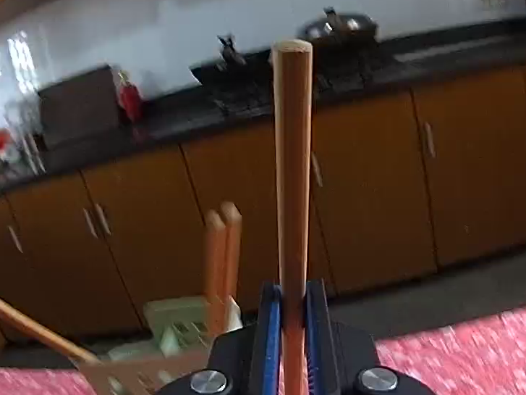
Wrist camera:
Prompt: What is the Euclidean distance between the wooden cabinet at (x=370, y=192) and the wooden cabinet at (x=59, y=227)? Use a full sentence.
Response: The vector from the wooden cabinet at (x=370, y=192) to the wooden cabinet at (x=59, y=227) has a length of 113.5 cm.

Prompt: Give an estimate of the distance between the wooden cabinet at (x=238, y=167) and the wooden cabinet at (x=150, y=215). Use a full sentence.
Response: The wooden cabinet at (x=150, y=215) lies at a distance from the wooden cabinet at (x=238, y=167) of about 35.9 cm.

